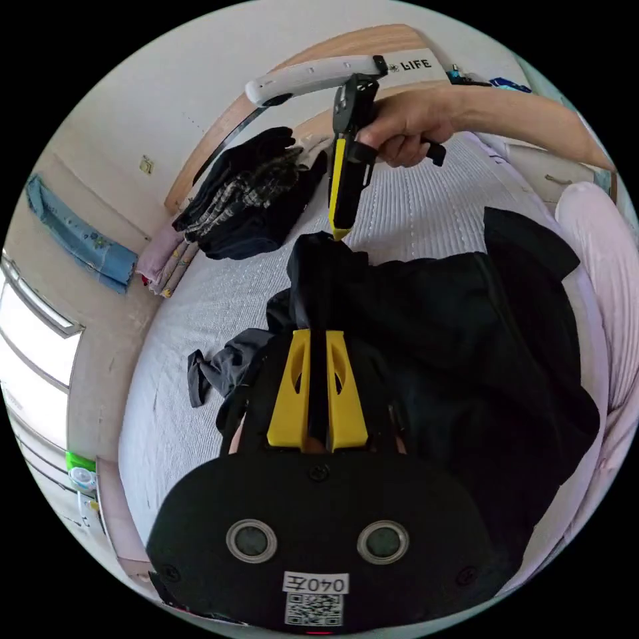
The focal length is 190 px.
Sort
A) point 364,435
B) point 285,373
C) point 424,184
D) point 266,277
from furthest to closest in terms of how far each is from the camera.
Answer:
point 266,277, point 424,184, point 285,373, point 364,435

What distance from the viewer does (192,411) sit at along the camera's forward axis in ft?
1.15

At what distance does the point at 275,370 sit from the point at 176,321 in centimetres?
90.8

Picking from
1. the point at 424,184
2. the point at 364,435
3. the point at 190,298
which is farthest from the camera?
the point at 190,298

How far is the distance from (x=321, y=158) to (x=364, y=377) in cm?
82.3

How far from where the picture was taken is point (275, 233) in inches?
16.21

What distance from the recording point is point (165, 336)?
29.60 inches

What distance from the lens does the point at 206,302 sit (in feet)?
1.86

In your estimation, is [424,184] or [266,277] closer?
[424,184]

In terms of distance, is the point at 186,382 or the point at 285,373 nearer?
the point at 285,373

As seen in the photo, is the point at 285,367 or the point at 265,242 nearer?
the point at 285,367

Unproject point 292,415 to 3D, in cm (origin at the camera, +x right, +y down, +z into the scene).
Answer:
(-1.2, 3.5, 6.8)

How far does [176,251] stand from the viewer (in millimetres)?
1065

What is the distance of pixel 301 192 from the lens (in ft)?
1.48

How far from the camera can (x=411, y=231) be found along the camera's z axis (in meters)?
0.24

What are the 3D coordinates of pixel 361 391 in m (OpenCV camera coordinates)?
(0.017, 0.029, 0.080)

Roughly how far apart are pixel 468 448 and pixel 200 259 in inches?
52.12

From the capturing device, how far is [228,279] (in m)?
0.53

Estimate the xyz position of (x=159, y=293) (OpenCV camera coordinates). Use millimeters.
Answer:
(-1213, -232, 1054)

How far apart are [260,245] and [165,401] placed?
59.3 cm

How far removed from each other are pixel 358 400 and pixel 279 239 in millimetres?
440

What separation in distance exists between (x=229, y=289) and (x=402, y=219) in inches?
18.39

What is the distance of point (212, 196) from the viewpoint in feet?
1.19
